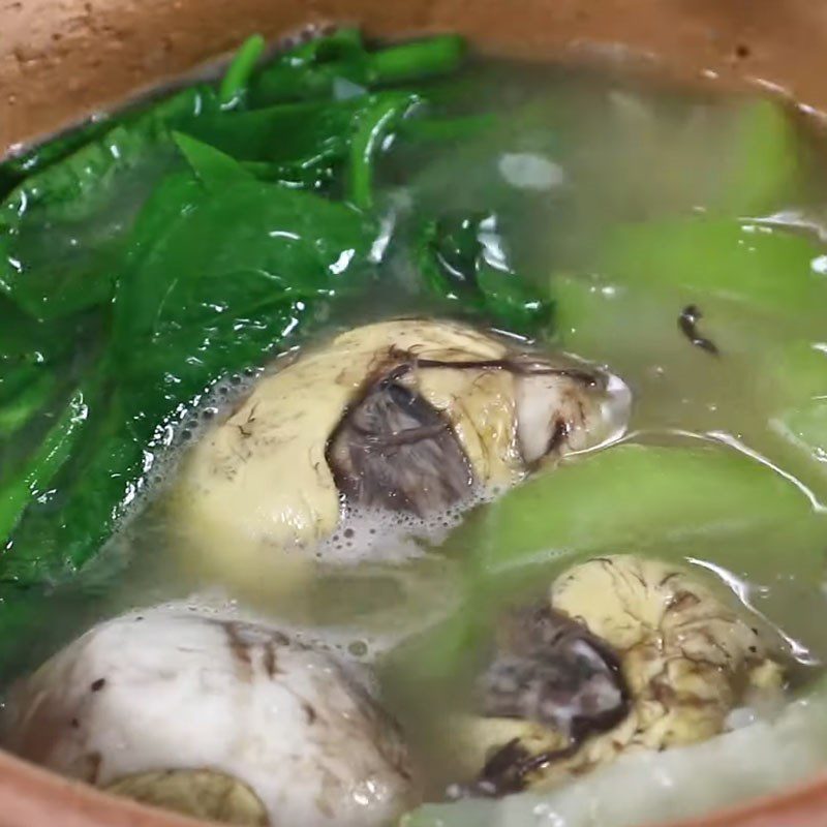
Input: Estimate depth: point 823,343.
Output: 22.5cm
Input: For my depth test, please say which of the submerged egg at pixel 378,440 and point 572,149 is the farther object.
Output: point 572,149
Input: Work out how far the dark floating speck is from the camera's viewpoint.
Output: 22.9cm
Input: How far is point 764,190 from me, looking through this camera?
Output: 24.1cm
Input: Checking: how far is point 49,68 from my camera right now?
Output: 25.1cm
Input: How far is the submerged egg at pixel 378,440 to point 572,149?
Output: 6.8cm
